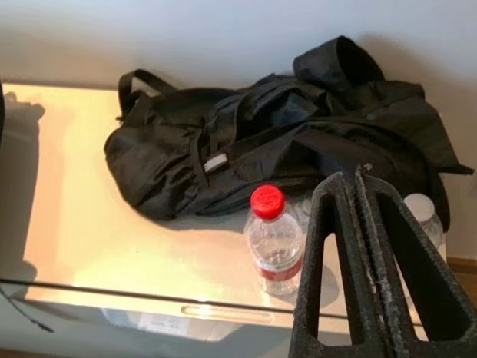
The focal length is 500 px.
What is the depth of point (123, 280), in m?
0.69
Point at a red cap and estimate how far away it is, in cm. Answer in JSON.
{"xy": [268, 201], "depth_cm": 47.8}
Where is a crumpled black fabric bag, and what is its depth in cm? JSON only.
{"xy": [266, 130], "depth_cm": 67.9}
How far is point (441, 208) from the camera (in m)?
0.64
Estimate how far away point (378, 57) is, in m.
0.73
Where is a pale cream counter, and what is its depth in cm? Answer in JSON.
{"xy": [67, 235], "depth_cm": 72.8}
